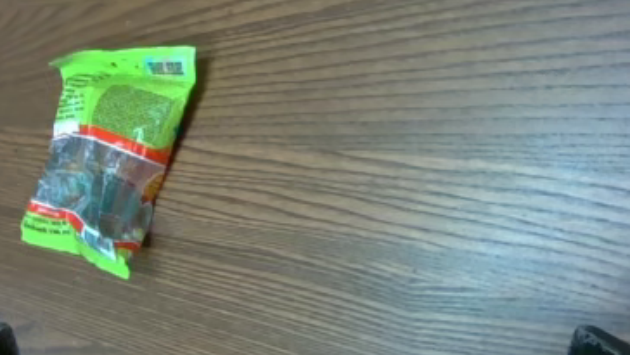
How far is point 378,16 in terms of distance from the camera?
37.3 cm

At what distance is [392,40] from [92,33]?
0.914ft

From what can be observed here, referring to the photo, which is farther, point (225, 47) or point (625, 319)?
point (225, 47)

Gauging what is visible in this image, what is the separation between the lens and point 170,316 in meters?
0.407

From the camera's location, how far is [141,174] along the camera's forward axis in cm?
40.6

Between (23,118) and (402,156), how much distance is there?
0.364m

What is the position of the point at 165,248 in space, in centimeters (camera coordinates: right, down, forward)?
(-11.2, 5.3, 41.7)

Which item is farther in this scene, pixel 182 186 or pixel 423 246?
pixel 182 186

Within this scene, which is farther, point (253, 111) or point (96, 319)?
point (96, 319)

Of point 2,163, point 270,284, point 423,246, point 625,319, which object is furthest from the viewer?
point 2,163

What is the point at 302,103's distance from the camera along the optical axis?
387mm

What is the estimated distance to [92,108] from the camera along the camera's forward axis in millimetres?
416

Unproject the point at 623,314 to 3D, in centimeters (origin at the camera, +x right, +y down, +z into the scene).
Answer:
(15.6, 6.9, 29.3)

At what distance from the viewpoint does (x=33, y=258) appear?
0.474 meters

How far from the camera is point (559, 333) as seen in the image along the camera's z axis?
0.303 m

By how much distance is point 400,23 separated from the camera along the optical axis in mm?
366

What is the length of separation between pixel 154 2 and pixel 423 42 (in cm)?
23.6

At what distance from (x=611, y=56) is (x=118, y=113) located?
0.323m

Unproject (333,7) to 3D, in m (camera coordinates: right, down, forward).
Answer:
(0.012, -0.119, 0.388)

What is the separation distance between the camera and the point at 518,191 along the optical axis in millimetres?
322

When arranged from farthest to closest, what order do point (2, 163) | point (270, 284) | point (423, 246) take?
point (2, 163) → point (270, 284) → point (423, 246)

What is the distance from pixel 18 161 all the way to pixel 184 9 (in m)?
0.214

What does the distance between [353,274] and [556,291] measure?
4.50 inches
